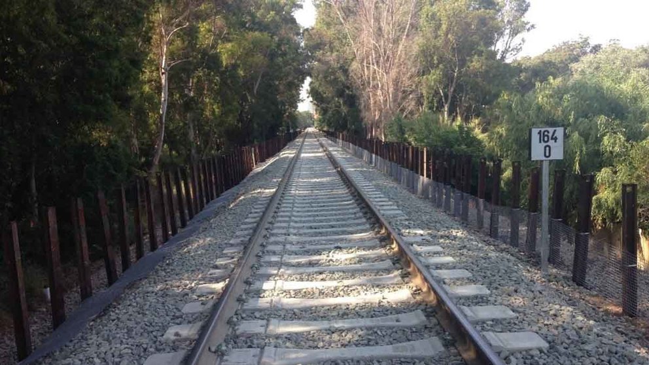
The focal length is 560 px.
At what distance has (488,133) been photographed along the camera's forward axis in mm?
26359

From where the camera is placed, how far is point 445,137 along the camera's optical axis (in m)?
27.5

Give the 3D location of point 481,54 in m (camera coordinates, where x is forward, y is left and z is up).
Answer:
(51.97, -14.64, 11.95)

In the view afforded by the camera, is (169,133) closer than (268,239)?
No

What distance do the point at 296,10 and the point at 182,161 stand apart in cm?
3439

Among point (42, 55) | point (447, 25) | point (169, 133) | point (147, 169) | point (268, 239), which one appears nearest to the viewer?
point (268, 239)

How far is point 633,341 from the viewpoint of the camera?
492 cm

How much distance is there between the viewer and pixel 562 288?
6.67m

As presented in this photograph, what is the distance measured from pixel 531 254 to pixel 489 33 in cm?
4937

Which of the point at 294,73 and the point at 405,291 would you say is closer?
the point at 405,291

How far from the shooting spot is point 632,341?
4.94 meters

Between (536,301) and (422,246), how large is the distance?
2.83 meters

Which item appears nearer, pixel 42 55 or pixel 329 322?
pixel 329 322

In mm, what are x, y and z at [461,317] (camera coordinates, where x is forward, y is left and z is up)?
(4898, -1207, -1190)

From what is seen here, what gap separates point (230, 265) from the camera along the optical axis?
25.5 feet

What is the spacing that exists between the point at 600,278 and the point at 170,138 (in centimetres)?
2784

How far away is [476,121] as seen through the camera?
35000 millimetres

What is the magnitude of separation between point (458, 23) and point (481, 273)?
156 feet

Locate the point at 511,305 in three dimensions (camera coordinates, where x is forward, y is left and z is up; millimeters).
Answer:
(5660, -1901, -1255)

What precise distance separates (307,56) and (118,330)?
5879 centimetres

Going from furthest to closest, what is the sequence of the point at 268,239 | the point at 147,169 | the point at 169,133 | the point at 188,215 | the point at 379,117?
the point at 379,117, the point at 169,133, the point at 147,169, the point at 188,215, the point at 268,239

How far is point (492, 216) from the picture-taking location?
1030 centimetres

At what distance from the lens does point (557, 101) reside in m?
22.7
